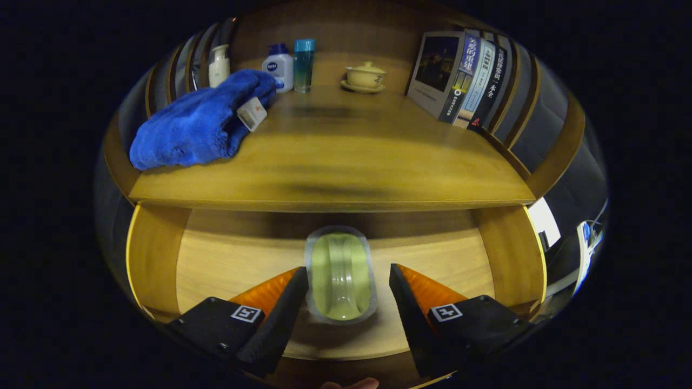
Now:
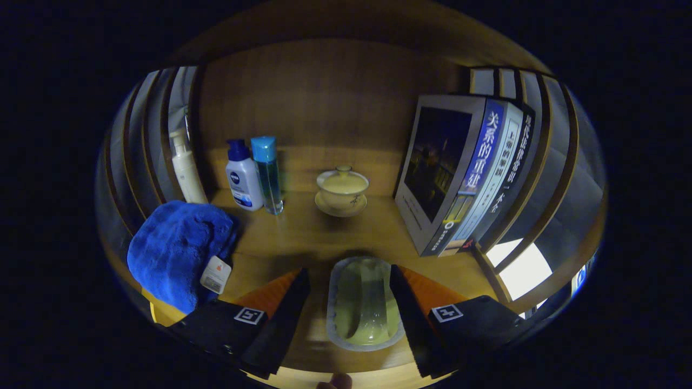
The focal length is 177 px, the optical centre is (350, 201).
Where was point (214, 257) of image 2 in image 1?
[255, 98]
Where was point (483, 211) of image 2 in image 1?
[481, 90]
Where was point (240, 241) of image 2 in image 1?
[273, 107]
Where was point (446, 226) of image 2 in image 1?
[456, 92]
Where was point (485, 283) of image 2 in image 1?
[499, 155]
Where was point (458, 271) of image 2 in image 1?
[473, 139]
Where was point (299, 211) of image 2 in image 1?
[326, 94]
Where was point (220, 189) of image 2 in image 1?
hidden
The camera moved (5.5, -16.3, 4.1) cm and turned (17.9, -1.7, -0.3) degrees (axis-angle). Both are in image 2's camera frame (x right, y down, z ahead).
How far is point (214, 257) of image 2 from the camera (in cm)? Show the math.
In image 1: (255, 98)
Lens distortion: too large to triangulate
Depth by eye ≈ 15.4 cm
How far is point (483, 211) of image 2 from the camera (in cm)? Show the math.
In image 1: (481, 90)
Lens distortion: too large to triangulate
Depth by eye ≈ 18.0 cm
